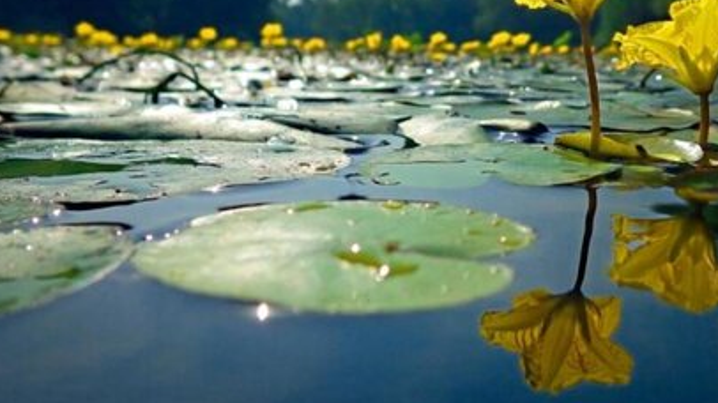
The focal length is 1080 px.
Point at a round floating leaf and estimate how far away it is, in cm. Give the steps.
Pixel: (340, 255)
Edges: (135, 258), (531, 237)
Apparent size = sqrt((531 - 135)^2 + (258 - 237)^2) = 397 px
Physical size ≈ 6.3 cm
Depth = focal length * physical size / apparent size = 1080 * 6.3 / 397 = 17.1 cm
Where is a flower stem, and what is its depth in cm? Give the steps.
Pixel: (591, 89)
Edges: (584, 20), (596, 154)
Apparent size = sqrt((596 - 584)^2 + (154 - 20)^2) = 135 px
Physical size ≈ 3.0 cm
Depth = focal length * physical size / apparent size = 1080 * 3.0 / 135 = 24.0 cm
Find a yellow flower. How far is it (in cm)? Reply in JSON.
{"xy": [694, 36], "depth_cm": 24.3}
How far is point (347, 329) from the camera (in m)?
0.15
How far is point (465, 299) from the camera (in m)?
0.16
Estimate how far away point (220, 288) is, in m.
0.16
